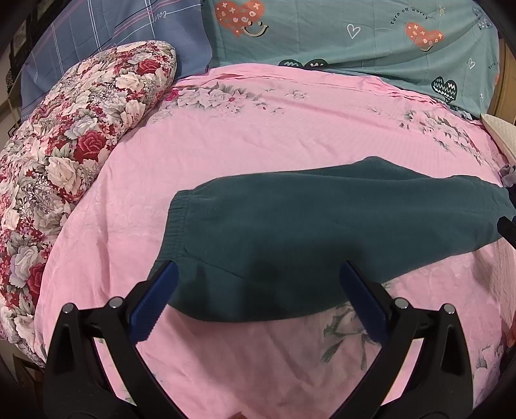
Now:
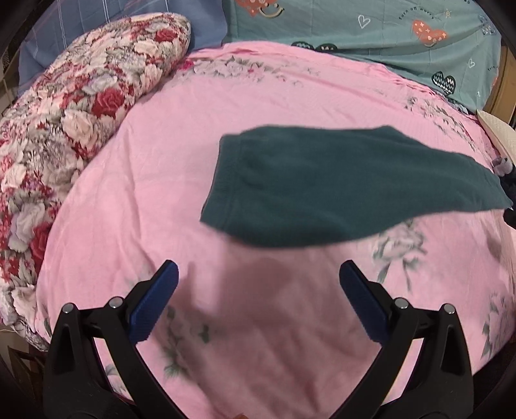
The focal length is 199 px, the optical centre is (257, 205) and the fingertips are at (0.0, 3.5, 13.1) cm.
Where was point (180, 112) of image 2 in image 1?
[155, 154]
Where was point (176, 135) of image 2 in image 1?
[147, 183]
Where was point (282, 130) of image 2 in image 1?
[238, 182]
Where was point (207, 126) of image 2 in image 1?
[176, 172]
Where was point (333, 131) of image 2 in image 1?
[302, 174]
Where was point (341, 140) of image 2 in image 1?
[308, 187]
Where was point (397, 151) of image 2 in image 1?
[381, 190]
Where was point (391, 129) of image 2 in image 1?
[378, 160]
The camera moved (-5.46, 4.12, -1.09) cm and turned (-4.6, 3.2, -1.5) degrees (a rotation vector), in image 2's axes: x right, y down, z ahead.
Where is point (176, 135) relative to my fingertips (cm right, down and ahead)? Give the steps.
Match in image 1: (147, 183)
Lens distortion: too large to triangulate
Depth by eye ≈ 24.2 cm
Right of the camera ≈ -11.0 cm
Down from the camera ≈ -9.5 cm
From the fingertips = (right, down, depth) − fingertips = (-11.0, -9.5, 24.2) − (0.0, 3.5, 13.1) = (-11.0, -13.0, 11.1) cm
Would closing now pinch that exact spot? no
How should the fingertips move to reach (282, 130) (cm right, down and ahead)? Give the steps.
Match in image 1: (238, 182)
Lens distortion: small
Without the rotation = (238, 182) rotated by (4.6, -3.2, 1.5) degrees = (227, 165)
Shift in x = 227 − 282 = -55 px
Pixels from centre = 227 − 257 = -30 px
Depth = (focal length × move right − pixels from centre × move ahead) / shift = (199 × (-5.46) − (-30) × (-1.09)) / (-55) = (-1086.54 − 32.7) / (-55) = -1119.24 / (-55) = 20.3 cm
Right of the camera ≈ 2.6 cm
Down from the camera ≈ -8.1 cm
From the fingertips = (right, down, depth) − fingertips = (2.6, -8.1, 20.3) − (0.0, 3.5, 13.1) = (2.6, -11.6, 7.2) cm
Would closing now pinch that exact spot? no
